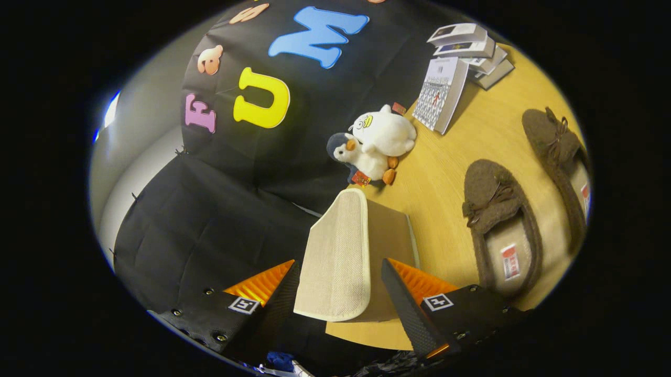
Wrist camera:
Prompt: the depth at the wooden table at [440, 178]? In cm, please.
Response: 32.0

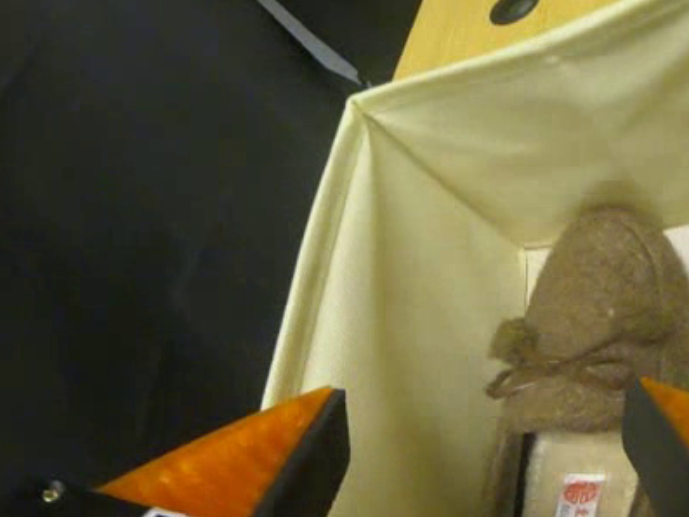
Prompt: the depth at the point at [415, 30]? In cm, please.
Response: 58.4

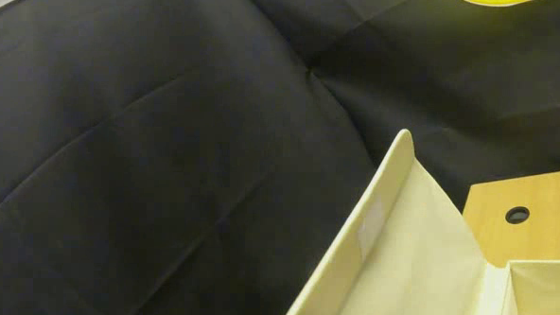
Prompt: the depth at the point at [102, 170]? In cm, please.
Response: 50.9

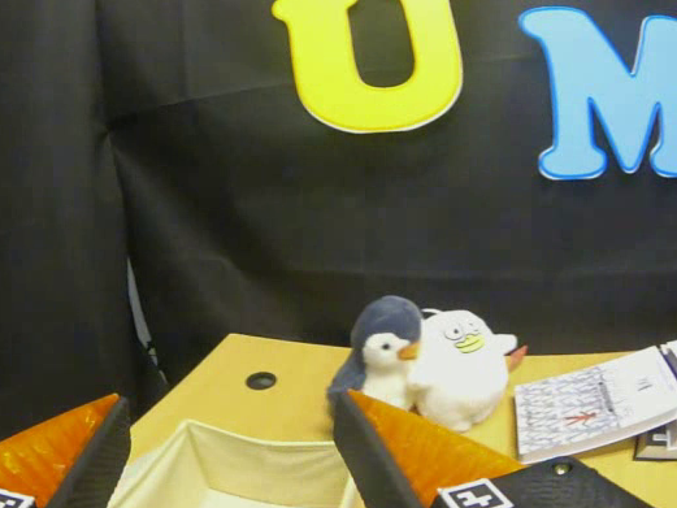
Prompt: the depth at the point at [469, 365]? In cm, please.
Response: 52.9

